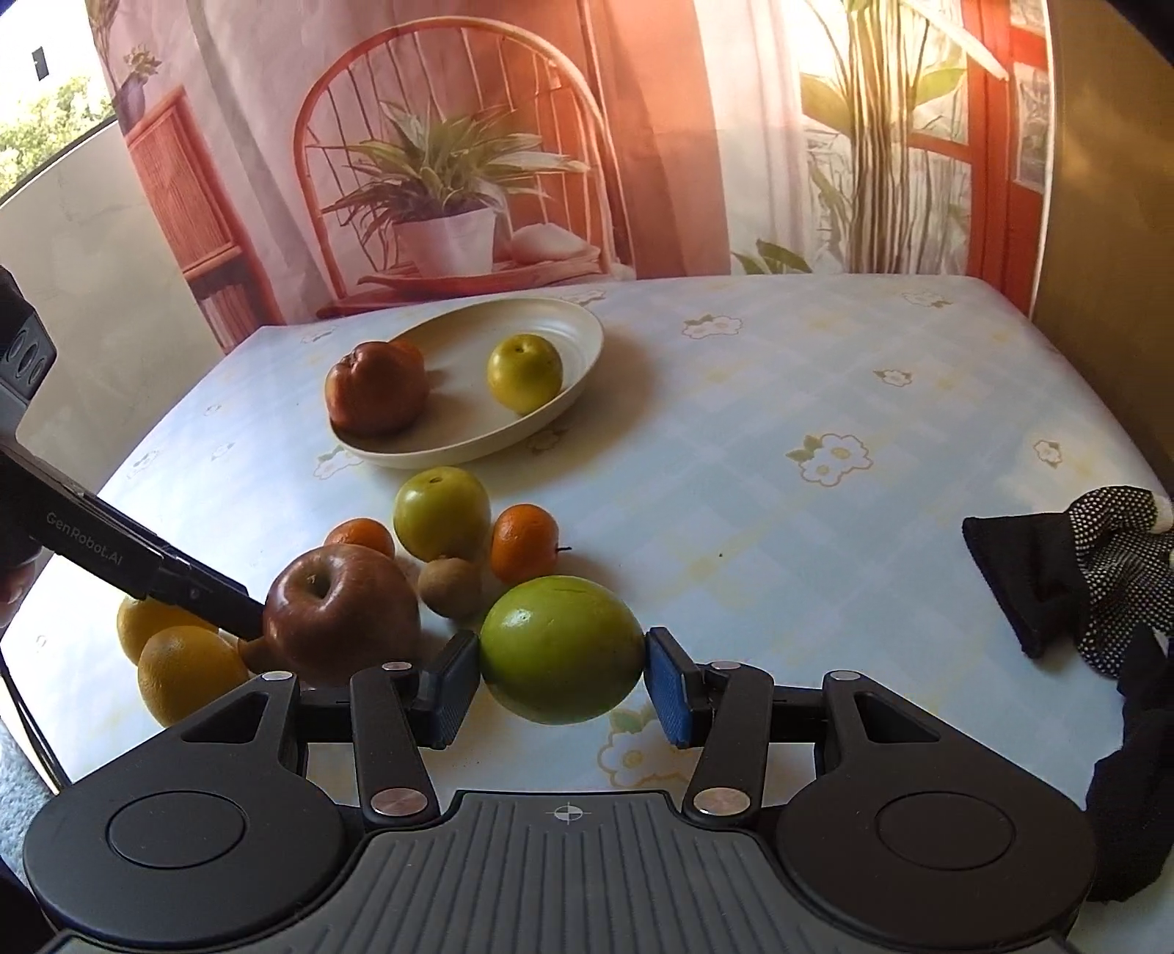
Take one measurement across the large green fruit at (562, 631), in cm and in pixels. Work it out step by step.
Physical size: about 3.7 cm
Edges: (562, 576), (562, 723)
Size in pixels = 723 - 576 = 147 px
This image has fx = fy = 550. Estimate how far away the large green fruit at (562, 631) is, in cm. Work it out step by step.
Depth = focal length * physical size / size in pixels = 550 * 3.7 / 147 = 13.8 cm
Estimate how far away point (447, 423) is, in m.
0.347
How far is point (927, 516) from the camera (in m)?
0.219
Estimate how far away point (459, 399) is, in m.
0.363
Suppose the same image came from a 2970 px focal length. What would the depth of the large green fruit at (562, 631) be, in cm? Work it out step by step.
Depth = focal length * physical size / size in pixels = 2970 * 3.7 / 147 = 74.8 cm
